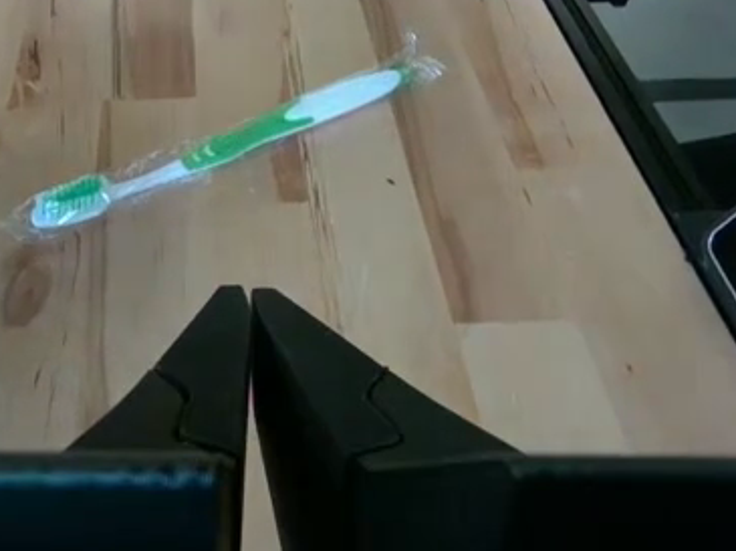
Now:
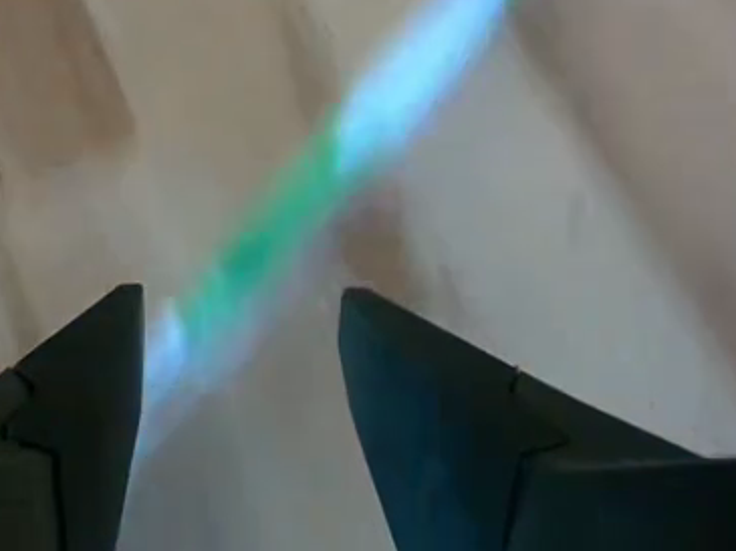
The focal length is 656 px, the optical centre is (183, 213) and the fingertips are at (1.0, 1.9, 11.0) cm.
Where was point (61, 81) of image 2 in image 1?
[168, 68]
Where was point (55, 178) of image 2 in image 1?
[147, 101]
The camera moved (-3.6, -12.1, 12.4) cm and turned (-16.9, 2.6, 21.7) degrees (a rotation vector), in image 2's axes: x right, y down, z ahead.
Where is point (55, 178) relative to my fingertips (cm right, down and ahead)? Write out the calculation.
In image 1: (147, 101)
Lens distortion: small
With the camera's turn undone = (147, 101) rotated by (16.9, -2.6, -21.7) degrees = (31, -81)
Shift in y = -81 − 178 = -259 px
Pixels from centre = -81 − 213 = -294 px
Depth = (focal length × move down − pixels from centre × move ahead) / shift = (656 × (-12.1) − (-294) × 12.4) / (-259) = (-7937.6 − (-3645.6)) / (-259) = -4292 / (-259) = 16.6 cm
Right of the camera = (x − centre x) × depth / focal length = (55 − 183) × 16.6 / 656 = -3.2 cm
Down from the camera = (y − centre y) × depth / focal length = (178 − 213) × 16.6 / 656 = -0.9 cm
Offset = (right, down, depth) − fingertips = (-3.2, -0.9, 16.6) − (1.0, 1.9, 11.0) = (-4.2, -2.8, 5.6) cm
Would closing now pinch that exact spot? no
